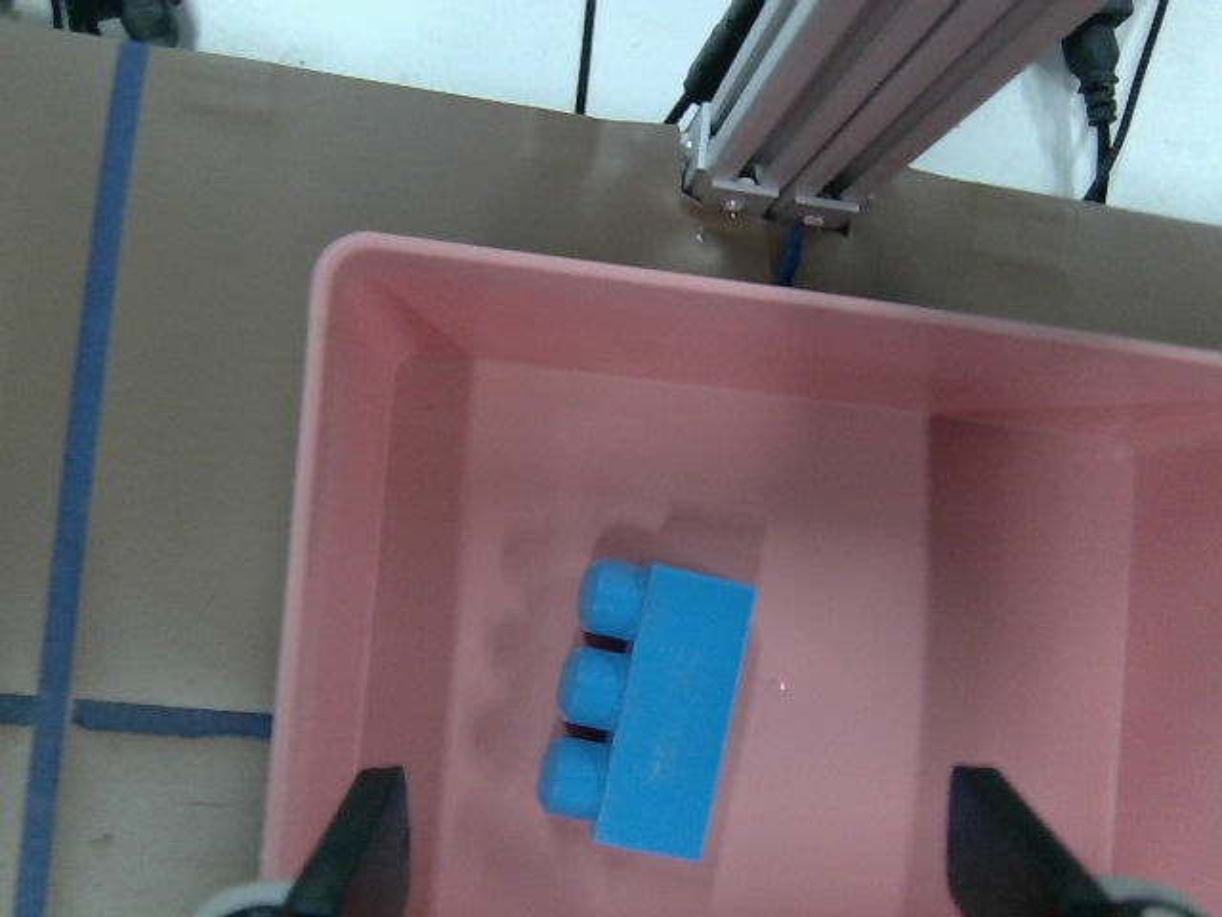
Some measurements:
Input: How wide should I open the fingers to get around the blue block @ [659, 698]?
Output: Approximately 6.0 centimeters
Input: Check which of the box @ [969, 507] and the blue block @ [659, 698] is farther from the camera.
Output: The box
Input: What's the physical length of the blue block @ [659, 698]?
Output: Approximately 9.4 centimeters
Input: The blue block @ [659, 698] from the box @ [969, 507], distance?
Output: Approximately 15.3 centimeters
